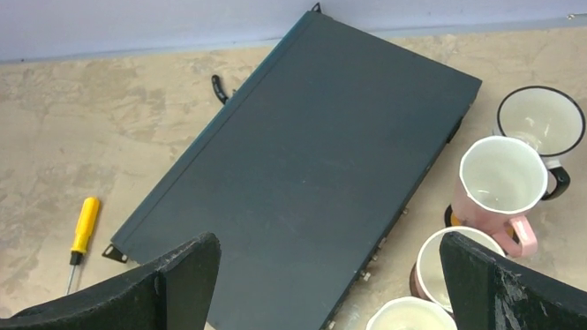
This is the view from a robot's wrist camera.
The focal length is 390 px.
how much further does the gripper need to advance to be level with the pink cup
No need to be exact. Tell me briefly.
To be level with the pink cup, the gripper must still advance 0.19 m.

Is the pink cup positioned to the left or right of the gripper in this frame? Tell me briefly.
Aligning the TCP with the pink cup requires a shift to the right.

